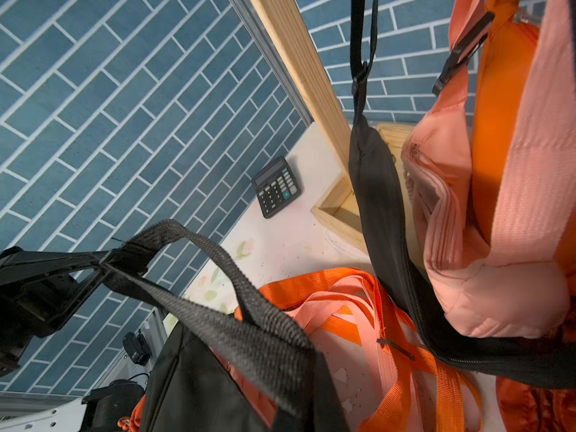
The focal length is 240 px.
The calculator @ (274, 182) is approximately one hundred sixteen millimetres in width.
